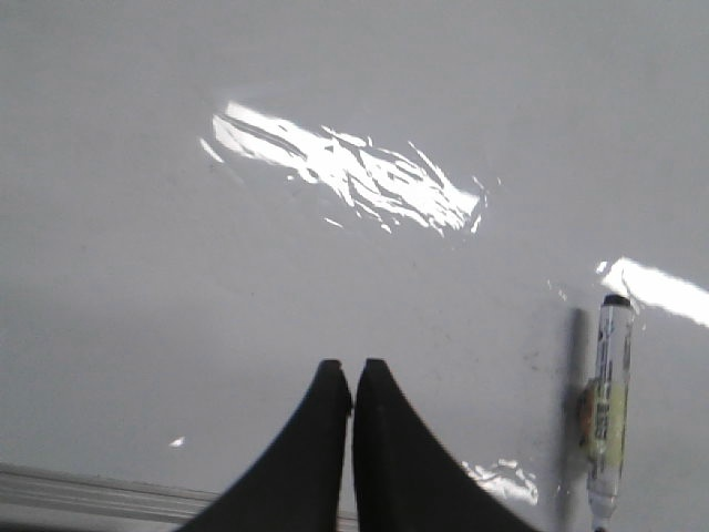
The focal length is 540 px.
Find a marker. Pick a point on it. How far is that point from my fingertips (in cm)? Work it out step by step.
Where the fingertips would meet: pixel (353, 399), depth ≈ 11.6 cm
Marker: pixel (606, 388), depth ≈ 29.1 cm
Forward = object depth − fingertip depth = 29.1 − 11.6 = 17.5 cm
Right of the fingertips ≈ 13.3 cm
Down from the fingertips ≈ 4.3 cm
Straight-line distance = √(forward² + right² + down²) = √(17.5² + 13.3² + 4.3²) = 22.4 cm
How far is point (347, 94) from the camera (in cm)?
27.1
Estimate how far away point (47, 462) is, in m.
0.193
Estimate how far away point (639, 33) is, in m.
0.376
